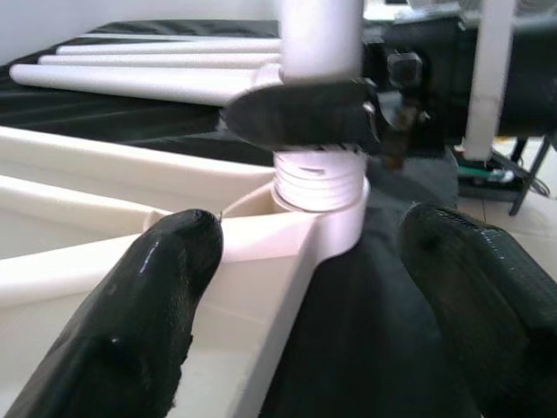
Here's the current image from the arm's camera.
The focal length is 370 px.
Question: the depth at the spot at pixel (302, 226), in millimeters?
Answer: Approx. 213 mm.

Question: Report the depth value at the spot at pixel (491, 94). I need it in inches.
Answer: Approx. 4.8 in.

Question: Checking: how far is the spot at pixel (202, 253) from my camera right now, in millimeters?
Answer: Approx. 83 mm.

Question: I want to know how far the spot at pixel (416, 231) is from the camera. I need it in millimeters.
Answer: Approx. 88 mm.

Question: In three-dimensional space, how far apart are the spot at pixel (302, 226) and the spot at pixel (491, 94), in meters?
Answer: Approx. 0.118 m.

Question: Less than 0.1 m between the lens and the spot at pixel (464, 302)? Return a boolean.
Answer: True

